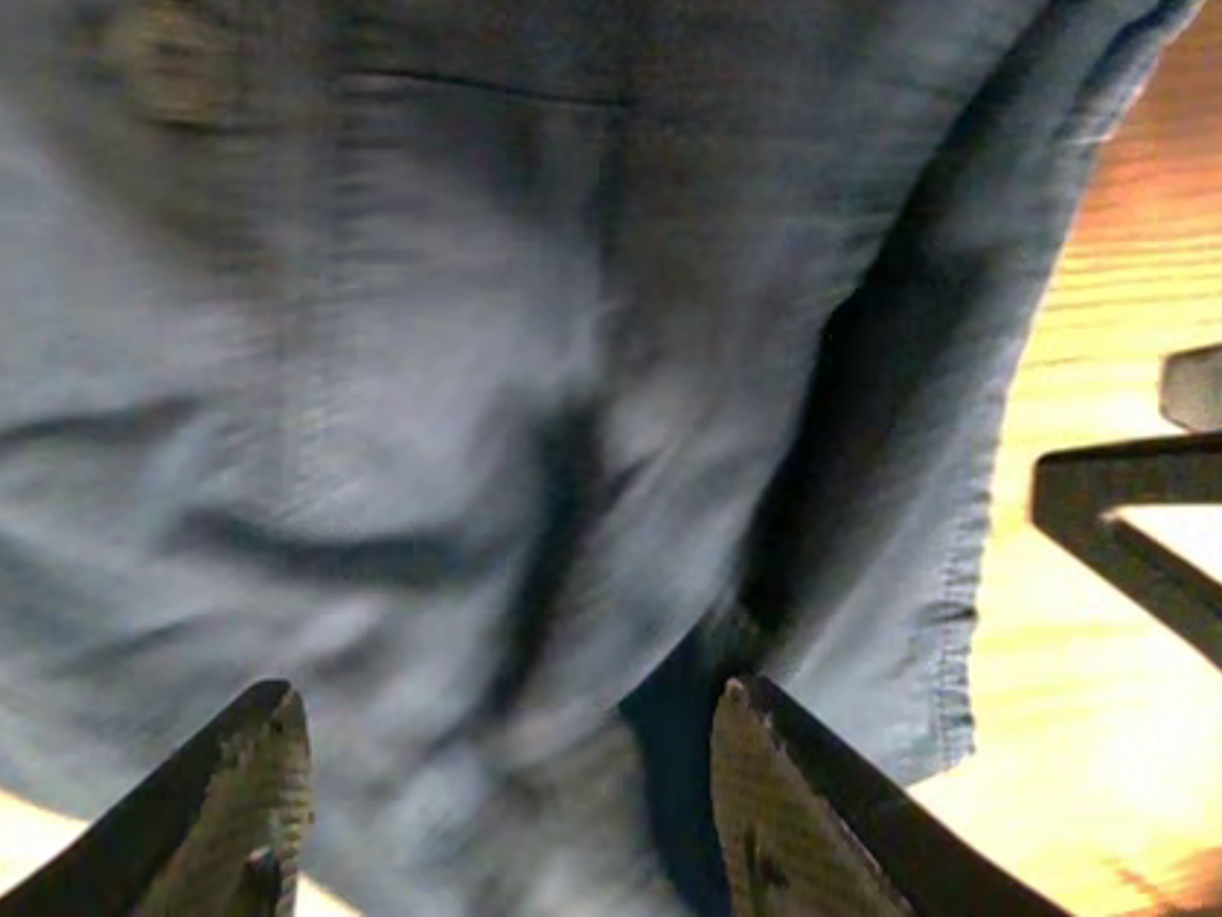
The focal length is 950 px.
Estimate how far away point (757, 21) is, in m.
0.210
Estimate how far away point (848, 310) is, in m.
0.244
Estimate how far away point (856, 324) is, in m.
0.244
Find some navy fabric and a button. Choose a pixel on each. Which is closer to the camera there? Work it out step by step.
Navy fabric: at (452, 219), depth ~ 21.3 cm
Button: at (167, 48), depth ~ 19.1 cm
Depths: 19.1 < 21.3
Closer: button
